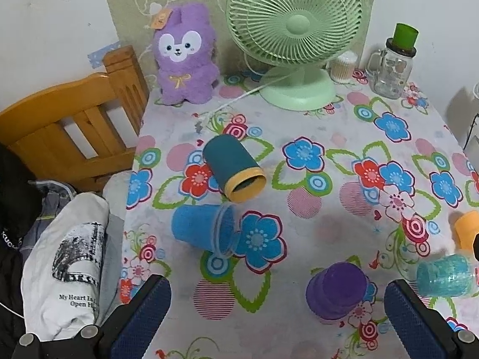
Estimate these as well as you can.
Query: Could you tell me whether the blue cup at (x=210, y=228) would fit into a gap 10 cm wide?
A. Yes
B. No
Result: A. Yes
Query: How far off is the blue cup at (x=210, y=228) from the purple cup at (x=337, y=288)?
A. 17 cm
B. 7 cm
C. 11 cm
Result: A. 17 cm
